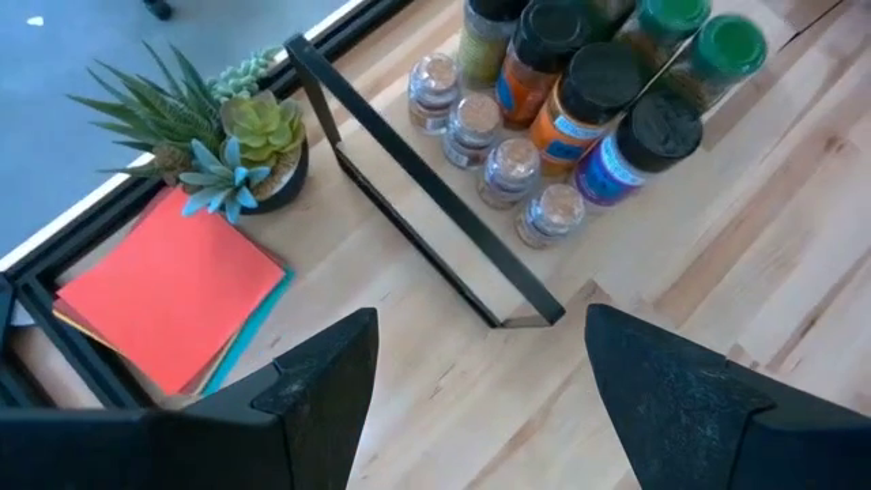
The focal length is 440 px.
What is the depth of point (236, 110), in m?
0.326
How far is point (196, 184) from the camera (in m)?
0.302
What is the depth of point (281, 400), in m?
0.062
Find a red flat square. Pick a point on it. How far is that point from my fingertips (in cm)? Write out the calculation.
Where the fingertips would meet: pixel (479, 325), depth ≈ 11.0 cm
Red flat square: pixel (178, 285), depth ≈ 35.2 cm
Forward = object depth - fingertip depth = 35.2 - 11.0 = 24.2 cm
Right of the fingertips ≈ -21.9 cm
Down from the fingertips ≈ 1.0 cm
Total distance = √(forward² + right² + down²) = √(24.2² + (-21.9)² + 1.0²) = 32.7 cm
